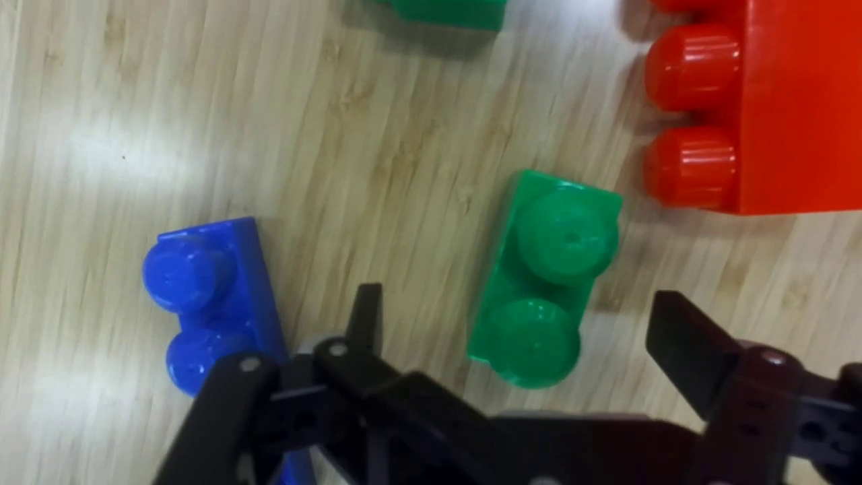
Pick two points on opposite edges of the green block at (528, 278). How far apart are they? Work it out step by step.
Actual size ≈ 3.1 cm
Edge pixels: (489, 267), (588, 296)
Size in the image = √((588 − 489)² + (296 − 267)²) = 103 px
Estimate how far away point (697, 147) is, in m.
0.160
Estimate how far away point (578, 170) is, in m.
0.185
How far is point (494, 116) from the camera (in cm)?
18.4
